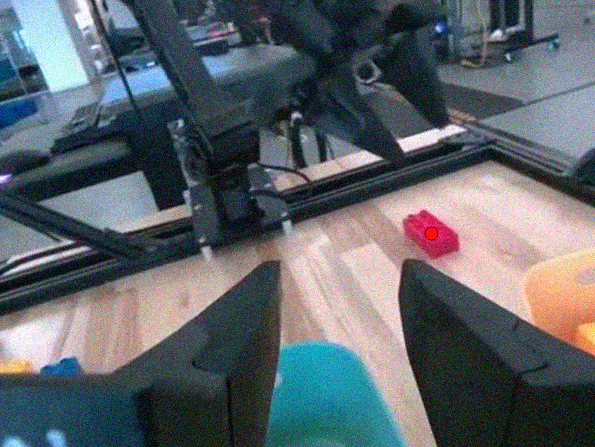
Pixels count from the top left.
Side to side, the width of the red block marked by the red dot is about 38 mm.
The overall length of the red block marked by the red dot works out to 66 mm.
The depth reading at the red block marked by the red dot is 481 mm.
